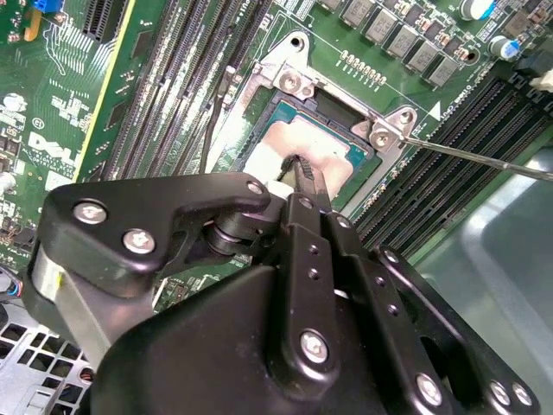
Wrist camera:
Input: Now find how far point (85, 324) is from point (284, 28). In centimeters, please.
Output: ~12.0 centimeters
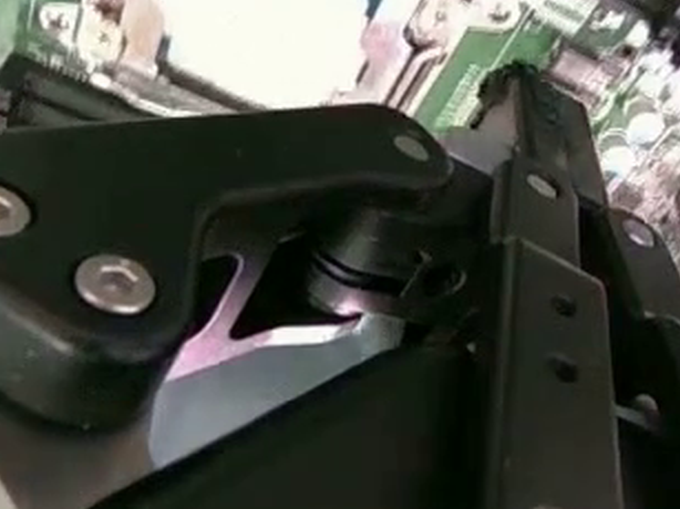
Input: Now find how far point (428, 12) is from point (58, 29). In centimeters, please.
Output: ~9.6 centimeters
